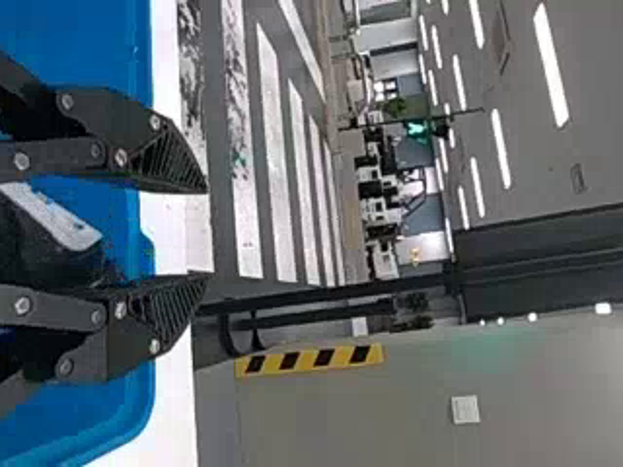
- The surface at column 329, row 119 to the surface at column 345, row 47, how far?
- Best guess: 1.73 m.
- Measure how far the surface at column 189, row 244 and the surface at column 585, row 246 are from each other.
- About 1.64 m, straight-line.
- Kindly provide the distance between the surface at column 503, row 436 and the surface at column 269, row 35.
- roughly 3.73 m
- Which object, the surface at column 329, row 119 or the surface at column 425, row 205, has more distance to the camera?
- Looks like the surface at column 425, row 205.
